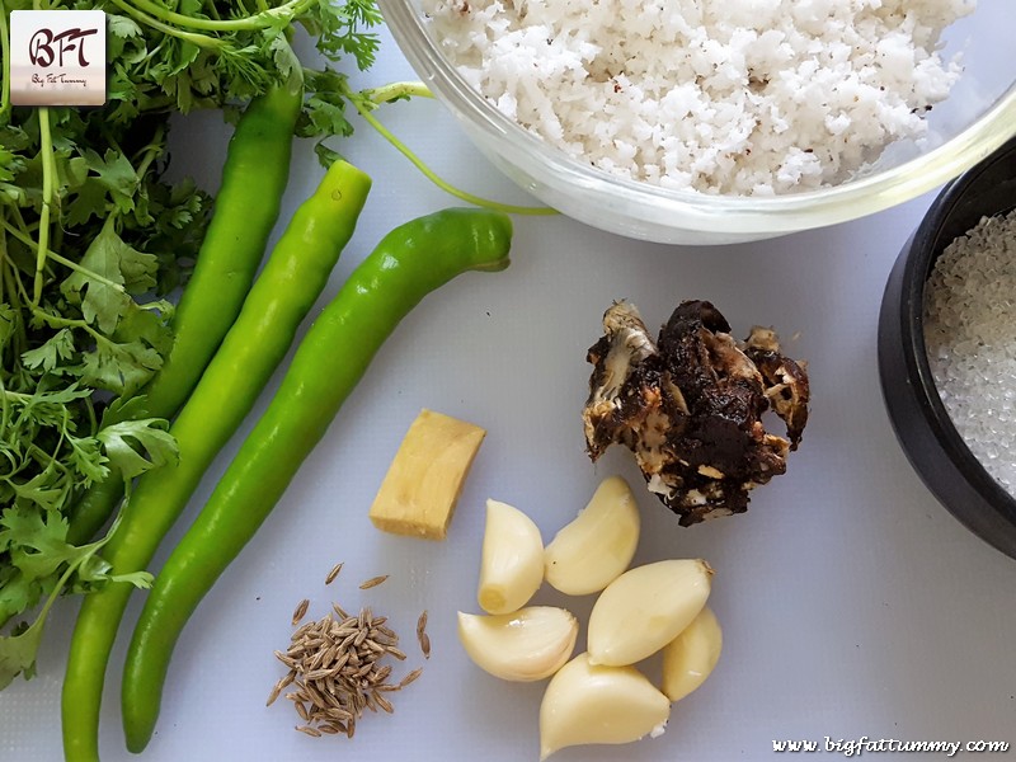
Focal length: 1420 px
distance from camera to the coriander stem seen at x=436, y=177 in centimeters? 25.2cm
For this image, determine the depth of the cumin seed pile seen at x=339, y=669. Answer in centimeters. 24.1cm
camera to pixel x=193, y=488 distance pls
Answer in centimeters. 24.5cm
